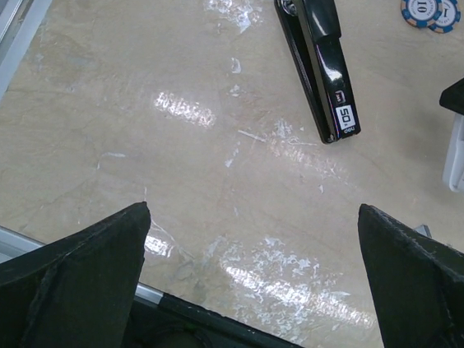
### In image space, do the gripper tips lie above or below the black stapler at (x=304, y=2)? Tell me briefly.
The gripper tips appear below the black stapler at (x=304, y=2) in the picture.

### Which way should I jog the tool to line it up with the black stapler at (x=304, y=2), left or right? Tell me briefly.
Hmm, right.

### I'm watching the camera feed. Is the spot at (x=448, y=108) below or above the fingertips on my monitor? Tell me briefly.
The spot at (x=448, y=108) appears above the fingertips in the picture.

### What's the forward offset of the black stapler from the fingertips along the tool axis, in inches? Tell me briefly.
7.4in from the fingertips.

